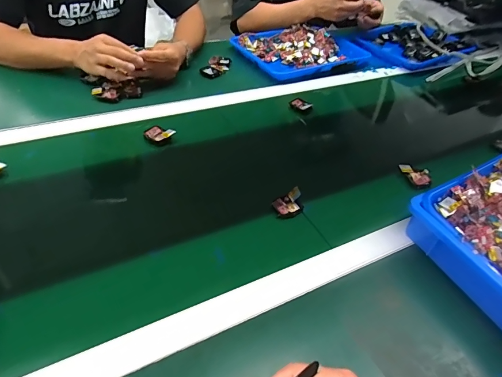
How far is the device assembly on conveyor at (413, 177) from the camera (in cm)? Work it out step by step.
Endpoints: (400, 170), (431, 179)
Actual size ≈ 5.8 cm
Size in pixels = √((431 − 400)² + (179 − 170)²) = 32 px
Focal length ≈ 360 px
Depth = focal length × actual size ÷ size in pixels = 360 × 5.8 ÷ 32 = 65.2 cm
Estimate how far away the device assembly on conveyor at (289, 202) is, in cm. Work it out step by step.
Endpoints: (274, 209), (300, 191)
Actual size ≈ 4.9 cm
Size in pixels = √((300 − 274)² + (209 − 191)²) = 32 px
Depth = focal length × actual size ÷ size in pixels = 360 × 4.9 ÷ 32 = 55.1 cm
